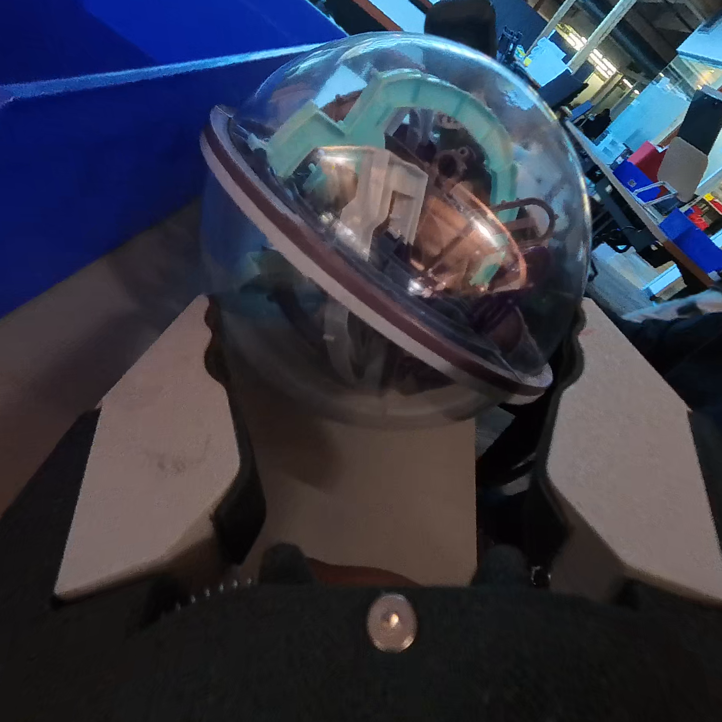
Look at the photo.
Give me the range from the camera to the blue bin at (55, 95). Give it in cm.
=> 9.8
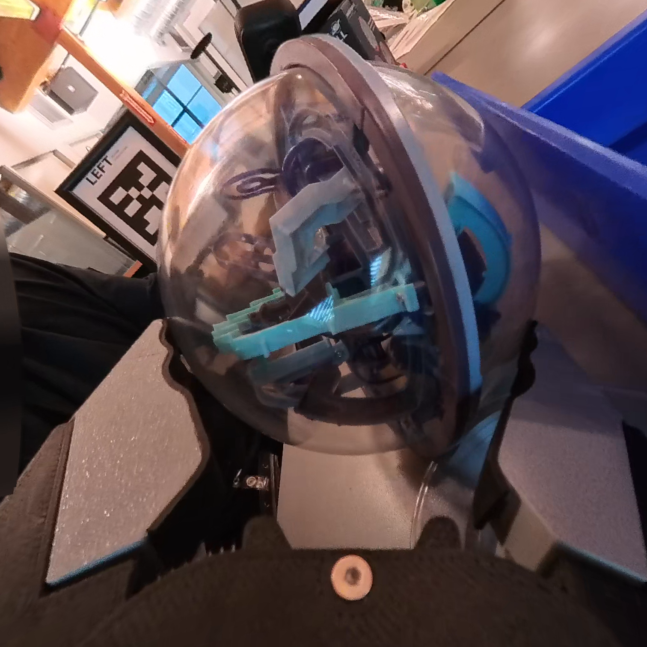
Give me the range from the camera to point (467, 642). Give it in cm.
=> 4.0
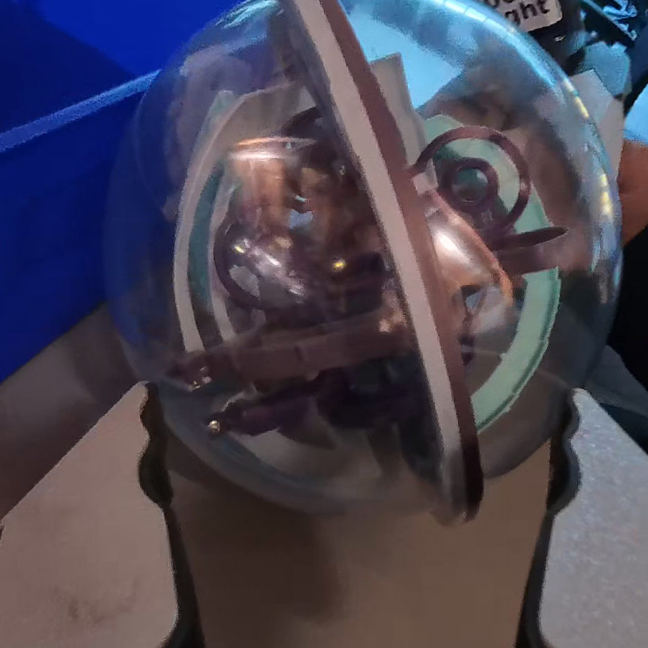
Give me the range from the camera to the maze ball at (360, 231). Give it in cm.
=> 11.5
